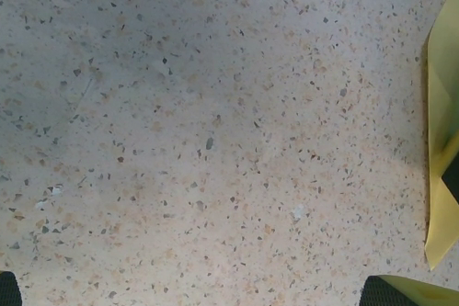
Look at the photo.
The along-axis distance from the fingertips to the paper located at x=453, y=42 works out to 17.0 cm.
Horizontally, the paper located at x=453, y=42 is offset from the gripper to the right.
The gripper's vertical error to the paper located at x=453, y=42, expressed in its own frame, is 3.7 cm up.
